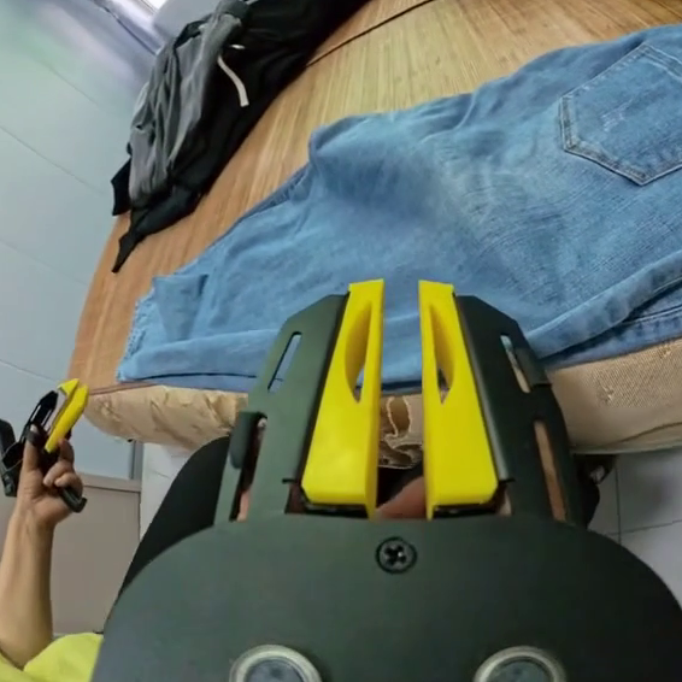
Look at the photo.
Q: Tell me the distance between the camera and the spot at pixel (450,109). In m, please.
A: 0.290m from the camera.
Q: What distance separates the spot at pixel (184,351) from the camera? In m, please.
A: Approximately 0.451m.
Q: Please tell me the depth of the spot at pixel (676,264) as seen from the camera. In m, please.
A: The spot at pixel (676,264) sits about 0.129m away.
Q: what is distance between the spot at pixel (668,175) and the spot at pixel (224,34)
In m, please.
A: It's about 0.913m.
Q: Looking at this photo, what's the depth of the spot at pixel (224,34)? In m, please.
A: Roughly 0.573m from the viewpoint.
Q: Which one is closer to the lens, the spot at pixel (253,152) or the spot at pixel (668,175), in this image?
A: That would be the spot at pixel (668,175).
Q: the depth at the spot at pixel (299,269)? In m, please.
A: Close to 0.376m.
Q: What distance separates the spot at pixel (253,152) from the spot at pixel (184,351)? In m, please.
A: About 0.431m.
